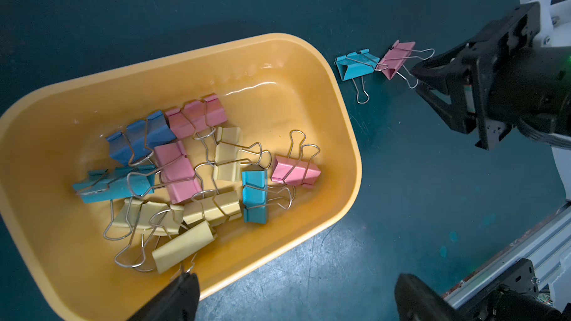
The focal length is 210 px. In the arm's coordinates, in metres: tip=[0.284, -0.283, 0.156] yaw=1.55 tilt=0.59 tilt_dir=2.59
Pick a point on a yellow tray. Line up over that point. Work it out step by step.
Yellow tray: pixel (268, 74)
Where the gripper would land: (258, 224)
Error right in the picture ≈ 0.010 m
Error up in the picture ≈ 0.147 m
Picture right, in the arm's axes = (cos(yaw), sin(yaw)) = (cos(1.55), sin(1.55)) = (0.021, 1.000)
Picture up, in the arm's axes = (-sin(yaw), cos(yaw)) = (-1.000, 0.021)
Move = error right × picture right + error up × picture up = 0.010 × (0.021, 1.000) + 0.147 × (-1.000, 0.021) = (-0.147, 0.013) m
New position = tip + move = (0.284, -0.283) + (-0.147, 0.013) = (0.137, -0.270) m
Distance to move = √((-0.147)² + 0.013²) = 0.148 m
Lined up before the move (within 0.02 m)? 0.148 ≥ 0.02, so no
